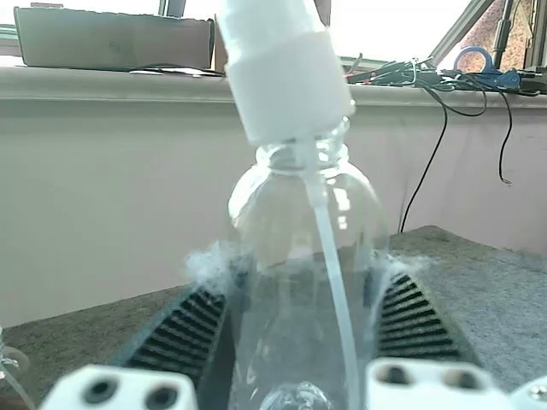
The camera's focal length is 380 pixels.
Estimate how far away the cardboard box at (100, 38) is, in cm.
34.3
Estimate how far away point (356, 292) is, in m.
0.105
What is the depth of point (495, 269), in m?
0.562
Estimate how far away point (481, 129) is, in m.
0.720
